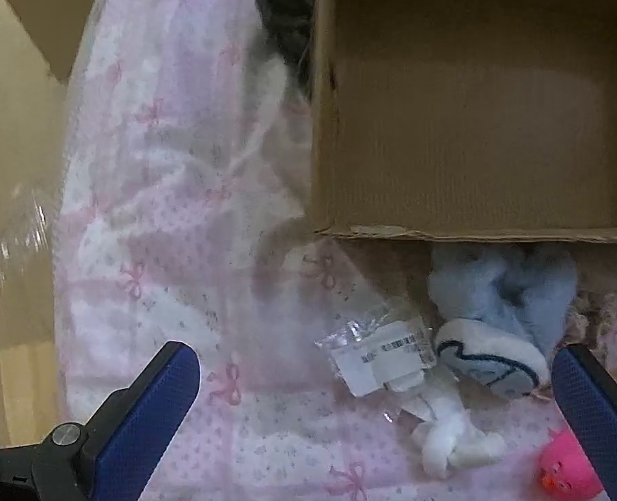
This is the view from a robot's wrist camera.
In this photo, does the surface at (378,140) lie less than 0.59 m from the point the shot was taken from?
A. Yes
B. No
A
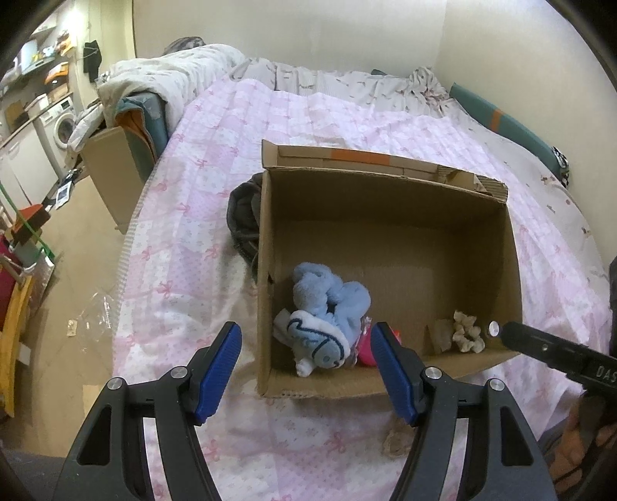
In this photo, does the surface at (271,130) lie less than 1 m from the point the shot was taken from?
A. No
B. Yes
B
